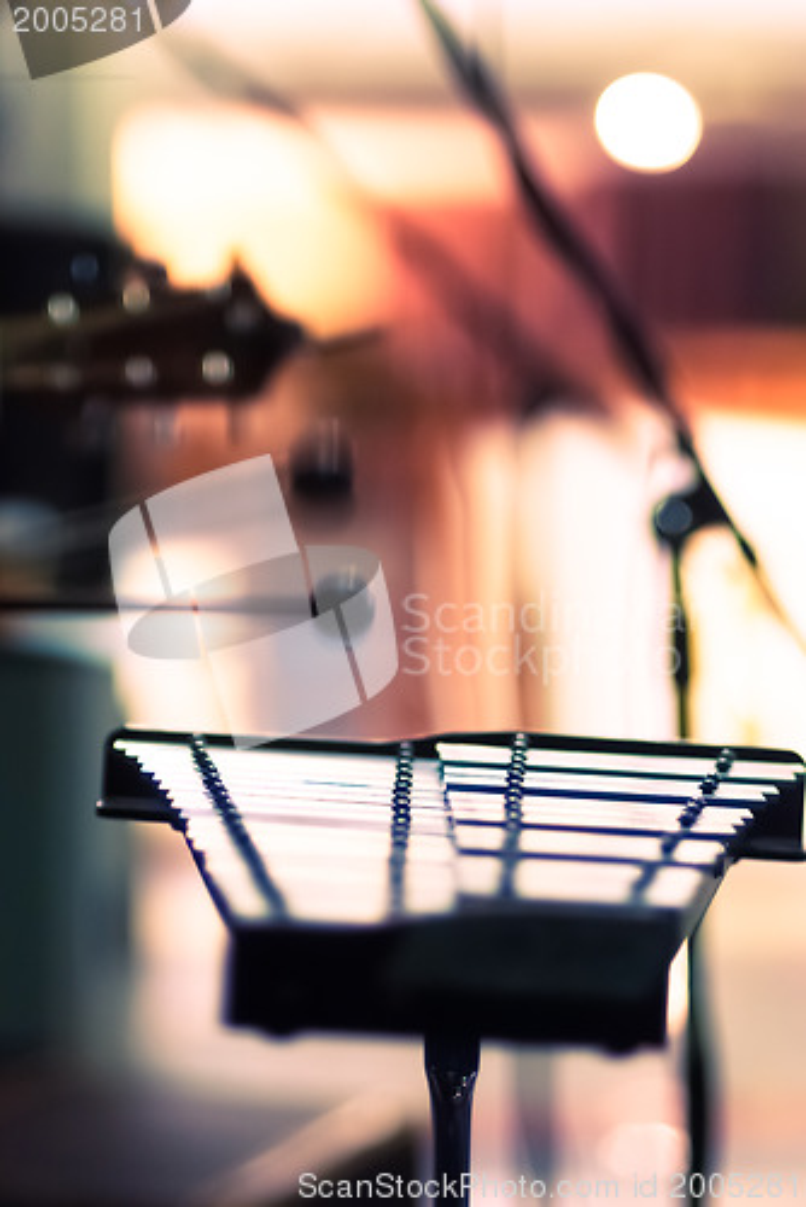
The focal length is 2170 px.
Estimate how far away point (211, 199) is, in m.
3.069
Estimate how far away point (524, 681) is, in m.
3.055
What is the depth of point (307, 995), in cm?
161.5
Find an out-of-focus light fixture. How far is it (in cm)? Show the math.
Position in the image: (647, 121)
Edge pixels: (599, 102), (698, 143)
Apparent size = sqrt((698 - 599)**2 + (143 - 102)**2) = 107 px
Physical size ~ 15.0 cm
Distance from the camera = focal length * physical size / apparent size = 2170 * 15.0 / 107 = 304.2 cm
